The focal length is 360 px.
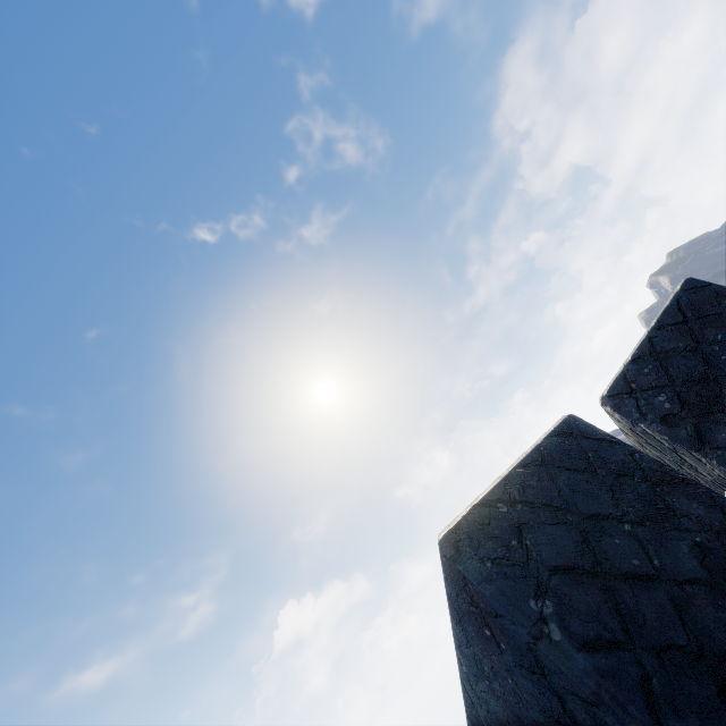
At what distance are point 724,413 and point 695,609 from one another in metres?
2.03

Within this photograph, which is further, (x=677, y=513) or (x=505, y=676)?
(x=677, y=513)

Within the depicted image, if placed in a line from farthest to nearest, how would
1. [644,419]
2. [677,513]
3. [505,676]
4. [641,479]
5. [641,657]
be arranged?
[644,419], [641,479], [677,513], [505,676], [641,657]

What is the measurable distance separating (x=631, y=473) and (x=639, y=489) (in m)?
0.10

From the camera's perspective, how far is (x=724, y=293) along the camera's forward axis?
2.96m

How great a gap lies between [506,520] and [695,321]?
8.90ft

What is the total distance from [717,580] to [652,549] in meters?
0.22

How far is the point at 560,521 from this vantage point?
1633mm

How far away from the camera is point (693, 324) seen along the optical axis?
2.98 m

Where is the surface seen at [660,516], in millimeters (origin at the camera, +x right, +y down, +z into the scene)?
(1391, 718, 1695)

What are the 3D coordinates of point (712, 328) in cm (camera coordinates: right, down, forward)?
(281, -28, 291)

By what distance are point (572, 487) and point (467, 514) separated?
1.94 ft

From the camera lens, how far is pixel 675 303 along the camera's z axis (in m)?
3.10

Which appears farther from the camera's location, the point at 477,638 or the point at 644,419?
the point at 644,419

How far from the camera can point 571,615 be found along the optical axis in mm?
1313

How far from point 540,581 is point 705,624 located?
58 centimetres

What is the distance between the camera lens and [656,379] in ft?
9.75

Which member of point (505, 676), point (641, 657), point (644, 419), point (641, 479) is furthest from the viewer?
point (644, 419)

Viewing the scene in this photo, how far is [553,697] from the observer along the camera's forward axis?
129 cm

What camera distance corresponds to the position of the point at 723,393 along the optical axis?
2.74 meters

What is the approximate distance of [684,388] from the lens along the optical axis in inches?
113

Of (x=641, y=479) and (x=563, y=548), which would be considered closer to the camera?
(x=563, y=548)

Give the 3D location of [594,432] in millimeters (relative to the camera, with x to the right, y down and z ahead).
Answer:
(1372, 413, 2146)
